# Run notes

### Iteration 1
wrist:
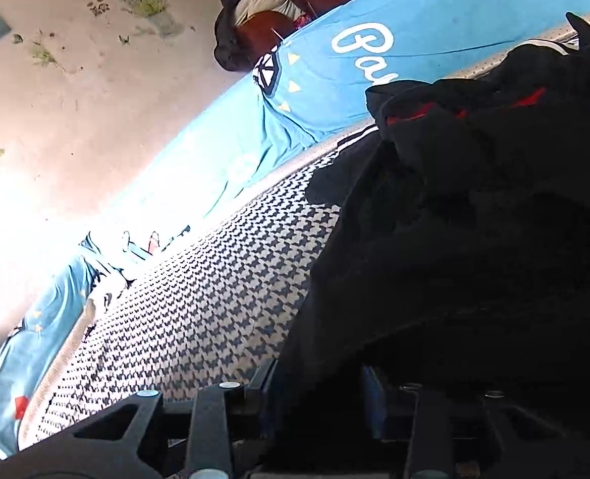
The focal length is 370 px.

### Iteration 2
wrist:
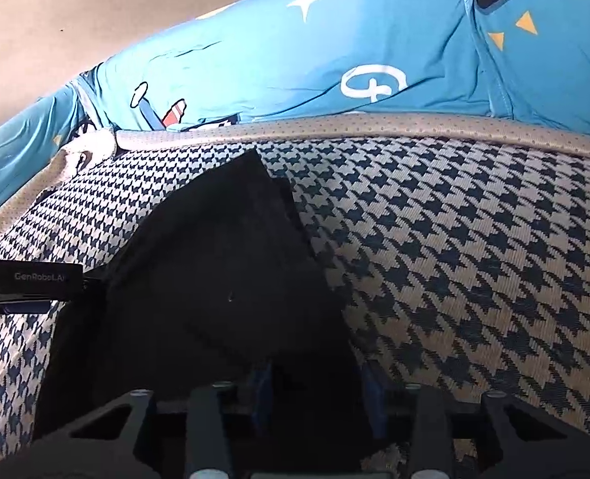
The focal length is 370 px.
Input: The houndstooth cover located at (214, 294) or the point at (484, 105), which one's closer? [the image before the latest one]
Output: the point at (484, 105)
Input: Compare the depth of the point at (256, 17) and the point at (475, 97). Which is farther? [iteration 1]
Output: the point at (256, 17)
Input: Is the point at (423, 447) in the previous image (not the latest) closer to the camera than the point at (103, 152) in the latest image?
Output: yes
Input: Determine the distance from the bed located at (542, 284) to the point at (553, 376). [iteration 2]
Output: ~5.6 cm
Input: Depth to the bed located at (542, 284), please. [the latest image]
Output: ~16.7 cm
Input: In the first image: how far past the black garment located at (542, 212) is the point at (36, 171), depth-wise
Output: ~99.0 cm
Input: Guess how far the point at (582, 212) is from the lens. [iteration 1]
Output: ~14.4 cm
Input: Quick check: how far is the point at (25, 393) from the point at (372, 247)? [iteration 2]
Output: ~28.2 cm
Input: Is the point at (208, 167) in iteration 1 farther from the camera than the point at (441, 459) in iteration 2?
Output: yes
